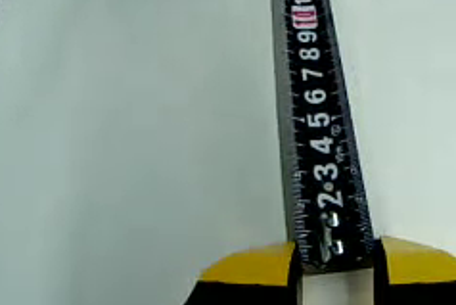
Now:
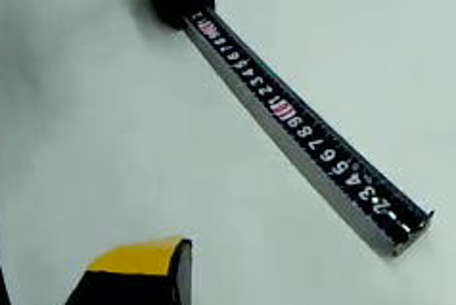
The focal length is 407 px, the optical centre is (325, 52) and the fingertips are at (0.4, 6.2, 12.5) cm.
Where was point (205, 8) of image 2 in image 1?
out of view
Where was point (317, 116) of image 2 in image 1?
[335, 43]
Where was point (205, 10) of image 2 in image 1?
out of view
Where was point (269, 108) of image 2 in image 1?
[289, 8]
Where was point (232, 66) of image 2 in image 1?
out of view
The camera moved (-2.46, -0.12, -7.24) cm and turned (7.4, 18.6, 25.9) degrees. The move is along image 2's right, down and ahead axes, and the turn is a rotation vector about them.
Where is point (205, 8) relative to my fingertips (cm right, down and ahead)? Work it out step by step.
Same point in image 1: out of view, so can't triangulate
Depth by eye: about 30.0 cm
Right of the camera: about -9.1 cm
Down from the camera: about -3.3 cm
Offset = (right, down, depth) - fingertips = (-9.1, -3.3, 30.0) - (0.4, 6.2, 12.5) = (-9.5, -9.5, 17.5) cm
Between the fingers? no
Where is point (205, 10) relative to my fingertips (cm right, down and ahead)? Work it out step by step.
Same point in image 1: out of view, so can't triangulate
Depth by eye: about 29.8 cm
Right of the camera: about -9.1 cm
Down from the camera: about -3.2 cm
Offset = (right, down, depth) - fingertips = (-9.1, -3.2, 29.8) - (0.4, 6.2, 12.5) = (-9.5, -9.4, 17.3) cm
Between the fingers? no
